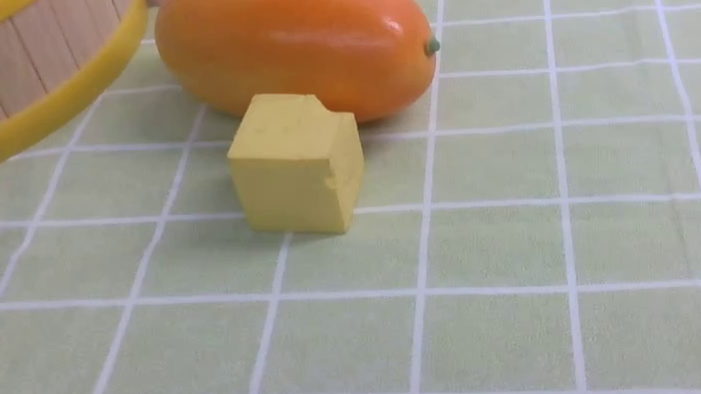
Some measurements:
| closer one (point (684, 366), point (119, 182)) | Point (684, 366) |
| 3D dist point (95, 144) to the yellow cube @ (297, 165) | 116 mm |
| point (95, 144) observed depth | 377 mm |
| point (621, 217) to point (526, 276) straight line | 41 mm |
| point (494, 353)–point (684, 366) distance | 55 mm |
